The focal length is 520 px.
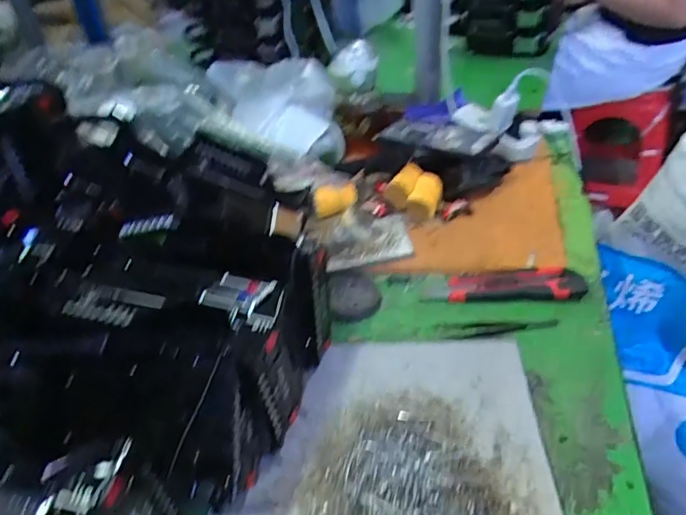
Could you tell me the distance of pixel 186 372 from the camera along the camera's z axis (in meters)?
0.41

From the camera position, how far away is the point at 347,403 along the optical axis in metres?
0.46

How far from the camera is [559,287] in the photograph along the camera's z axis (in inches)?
21.17

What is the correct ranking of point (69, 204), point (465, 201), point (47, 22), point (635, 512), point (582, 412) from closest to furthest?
point (635, 512) → point (582, 412) → point (69, 204) → point (465, 201) → point (47, 22)

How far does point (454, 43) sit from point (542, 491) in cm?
129.9

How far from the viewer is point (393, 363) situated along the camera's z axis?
490 mm

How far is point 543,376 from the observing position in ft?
1.53

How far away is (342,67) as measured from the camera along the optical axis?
800 mm

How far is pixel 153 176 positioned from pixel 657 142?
1.91 metres

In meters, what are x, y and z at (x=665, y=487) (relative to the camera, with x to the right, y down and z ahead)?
(0.559, 0.399, 0.894)

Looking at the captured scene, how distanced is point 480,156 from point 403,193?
4.76 inches

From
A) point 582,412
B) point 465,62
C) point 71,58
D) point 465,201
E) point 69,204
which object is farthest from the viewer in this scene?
point 465,62

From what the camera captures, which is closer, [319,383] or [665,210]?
[319,383]

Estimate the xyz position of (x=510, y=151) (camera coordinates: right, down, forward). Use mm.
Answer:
(247, -156, 759)

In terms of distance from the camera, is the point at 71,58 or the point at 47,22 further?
the point at 47,22

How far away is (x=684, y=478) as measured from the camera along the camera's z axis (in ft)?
2.87

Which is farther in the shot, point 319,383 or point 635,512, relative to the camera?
point 319,383

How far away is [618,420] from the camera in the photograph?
42.2 cm

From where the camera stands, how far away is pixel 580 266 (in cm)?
56.1

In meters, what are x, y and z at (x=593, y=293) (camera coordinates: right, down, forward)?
(0.267, 0.038, 0.549)

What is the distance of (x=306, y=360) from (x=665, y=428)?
2.470 ft

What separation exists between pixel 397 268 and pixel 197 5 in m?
0.93

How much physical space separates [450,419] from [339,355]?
12.7 cm
